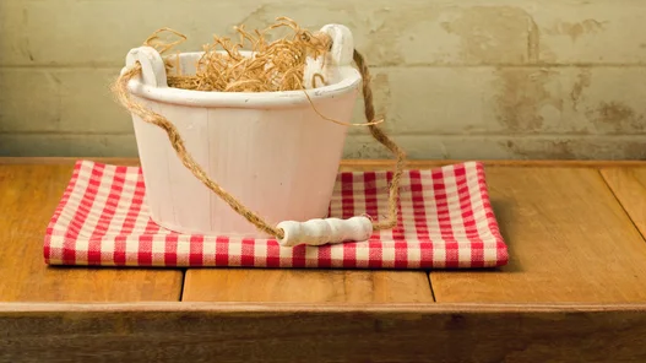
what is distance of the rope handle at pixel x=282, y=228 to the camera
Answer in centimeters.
144.7 cm

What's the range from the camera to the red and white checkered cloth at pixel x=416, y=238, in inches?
59.8 in

